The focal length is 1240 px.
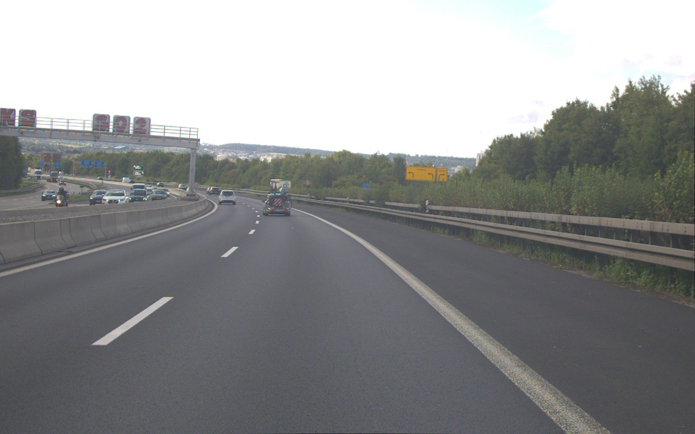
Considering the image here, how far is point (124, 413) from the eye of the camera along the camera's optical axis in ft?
28.4

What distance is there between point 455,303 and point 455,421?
362 inches

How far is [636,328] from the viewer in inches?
569

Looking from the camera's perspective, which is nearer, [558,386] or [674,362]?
[558,386]

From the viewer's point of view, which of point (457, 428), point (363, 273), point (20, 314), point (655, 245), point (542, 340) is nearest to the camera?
point (457, 428)

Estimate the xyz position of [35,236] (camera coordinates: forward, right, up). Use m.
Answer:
(29.83, -7.45, -0.57)

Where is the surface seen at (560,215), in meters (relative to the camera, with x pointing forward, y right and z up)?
(31.76, 5.50, -0.08)

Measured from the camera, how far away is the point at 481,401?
9212 millimetres

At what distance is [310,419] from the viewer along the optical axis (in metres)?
8.44

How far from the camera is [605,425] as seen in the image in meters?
8.29

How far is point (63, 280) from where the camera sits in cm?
2149

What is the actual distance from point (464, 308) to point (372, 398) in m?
7.76

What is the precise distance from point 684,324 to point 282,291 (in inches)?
263

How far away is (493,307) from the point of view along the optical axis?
670 inches

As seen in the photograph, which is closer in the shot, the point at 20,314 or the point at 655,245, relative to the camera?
the point at 20,314

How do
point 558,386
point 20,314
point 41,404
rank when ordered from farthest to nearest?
1. point 20,314
2. point 558,386
3. point 41,404

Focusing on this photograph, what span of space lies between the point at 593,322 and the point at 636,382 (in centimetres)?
484

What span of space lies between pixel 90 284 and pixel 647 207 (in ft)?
41.5

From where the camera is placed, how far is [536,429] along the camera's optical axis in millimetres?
8189

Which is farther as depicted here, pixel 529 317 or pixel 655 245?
pixel 655 245

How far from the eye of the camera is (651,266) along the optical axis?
24.1 metres

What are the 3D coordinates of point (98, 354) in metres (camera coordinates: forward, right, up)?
(11.73, -2.33, -1.33)

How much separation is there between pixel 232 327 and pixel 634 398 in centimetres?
586
